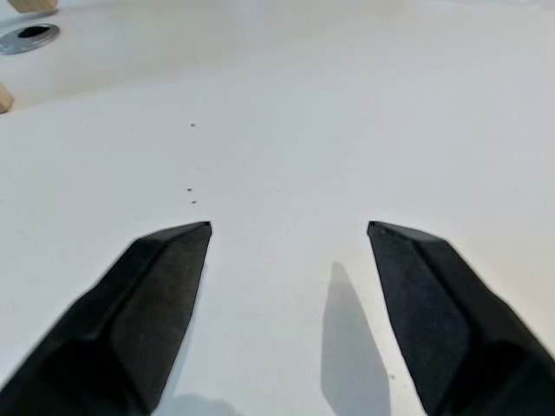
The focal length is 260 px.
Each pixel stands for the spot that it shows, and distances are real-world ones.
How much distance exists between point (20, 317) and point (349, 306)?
0.130 meters

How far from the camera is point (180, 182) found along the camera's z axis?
0.472ft

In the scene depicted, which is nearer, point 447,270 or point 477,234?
point 447,270

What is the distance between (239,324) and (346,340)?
40 millimetres

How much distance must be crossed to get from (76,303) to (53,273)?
0.264ft

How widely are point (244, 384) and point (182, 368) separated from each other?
22mm

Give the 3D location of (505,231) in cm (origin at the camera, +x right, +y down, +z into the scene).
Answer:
(10.6, 0.5, 12.4)

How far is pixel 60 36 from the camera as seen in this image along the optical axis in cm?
25.4

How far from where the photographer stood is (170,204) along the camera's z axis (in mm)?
135

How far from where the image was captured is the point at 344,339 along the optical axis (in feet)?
0.319

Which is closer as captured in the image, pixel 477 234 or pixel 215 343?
pixel 215 343

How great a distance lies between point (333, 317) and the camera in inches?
4.02

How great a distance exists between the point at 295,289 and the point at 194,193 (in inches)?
2.91

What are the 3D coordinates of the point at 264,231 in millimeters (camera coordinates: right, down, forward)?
(-8, 5, 125)

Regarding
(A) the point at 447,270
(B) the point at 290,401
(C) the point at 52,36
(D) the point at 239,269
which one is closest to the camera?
(A) the point at 447,270

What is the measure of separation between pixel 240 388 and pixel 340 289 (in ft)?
0.168

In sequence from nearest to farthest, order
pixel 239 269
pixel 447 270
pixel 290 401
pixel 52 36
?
pixel 447 270 < pixel 290 401 < pixel 239 269 < pixel 52 36

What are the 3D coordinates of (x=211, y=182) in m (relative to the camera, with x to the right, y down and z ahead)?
(-0.038, -0.021, 0.144)

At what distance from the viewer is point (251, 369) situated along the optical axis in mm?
92

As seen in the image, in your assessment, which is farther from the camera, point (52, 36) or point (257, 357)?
point (52, 36)

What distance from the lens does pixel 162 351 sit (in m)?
0.067

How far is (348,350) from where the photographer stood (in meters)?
0.095

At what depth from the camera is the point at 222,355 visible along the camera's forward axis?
94 millimetres
